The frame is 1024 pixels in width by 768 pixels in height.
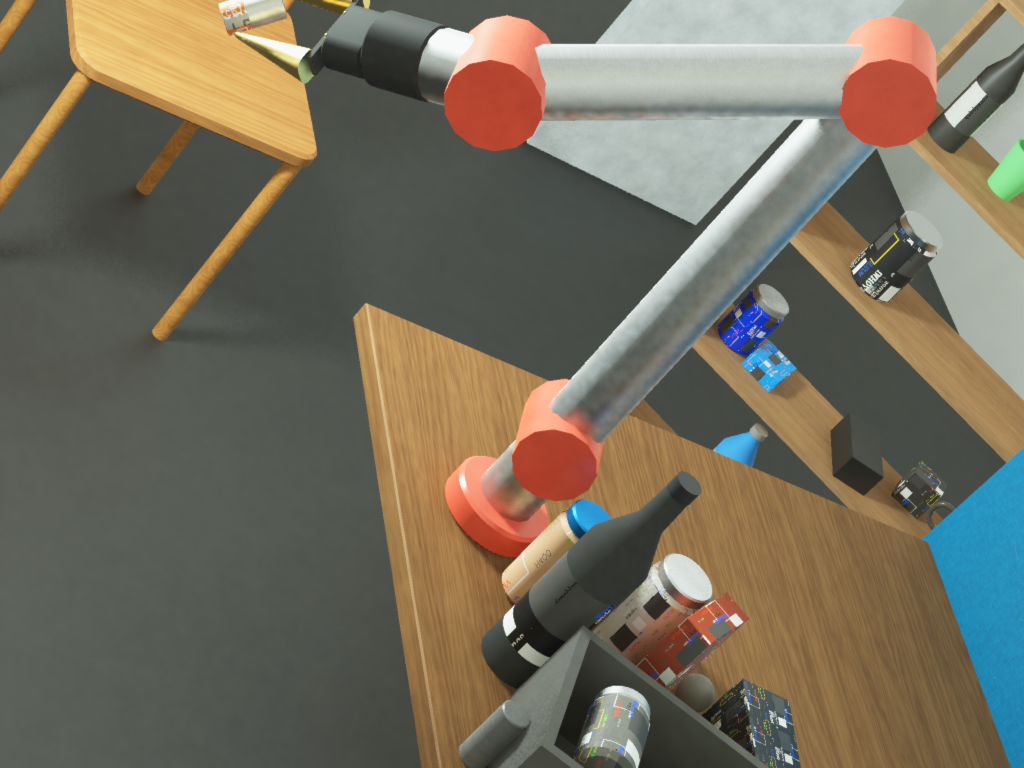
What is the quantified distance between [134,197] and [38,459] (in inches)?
30.44

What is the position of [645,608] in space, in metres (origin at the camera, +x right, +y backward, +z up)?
(0.141, -2.516, -0.237)

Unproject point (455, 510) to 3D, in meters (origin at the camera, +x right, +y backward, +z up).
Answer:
(-0.061, -2.594, -0.138)

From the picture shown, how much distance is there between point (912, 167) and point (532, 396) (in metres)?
4.108

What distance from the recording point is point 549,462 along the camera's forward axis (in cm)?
253.3

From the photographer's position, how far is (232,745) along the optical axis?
3.507 m

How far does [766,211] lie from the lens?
2.356m

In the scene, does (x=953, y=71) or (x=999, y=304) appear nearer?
(x=999, y=304)

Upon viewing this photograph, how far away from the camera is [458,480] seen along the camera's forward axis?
2.601 meters

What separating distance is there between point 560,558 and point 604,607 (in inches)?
2.77

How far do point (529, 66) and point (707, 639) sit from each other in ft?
2.073

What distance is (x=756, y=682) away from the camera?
2751mm

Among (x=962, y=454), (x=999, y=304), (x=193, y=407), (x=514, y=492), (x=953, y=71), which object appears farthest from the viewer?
(x=953, y=71)

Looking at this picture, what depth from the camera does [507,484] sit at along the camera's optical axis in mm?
2580

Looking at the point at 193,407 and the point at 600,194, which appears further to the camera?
the point at 600,194

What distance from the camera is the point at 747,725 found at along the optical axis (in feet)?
8.371

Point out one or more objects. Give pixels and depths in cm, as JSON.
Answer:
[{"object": "ball", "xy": [696, 692], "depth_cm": 260.0}, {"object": "battery", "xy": [251, 14], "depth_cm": 234.2}]

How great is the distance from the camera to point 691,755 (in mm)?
2431
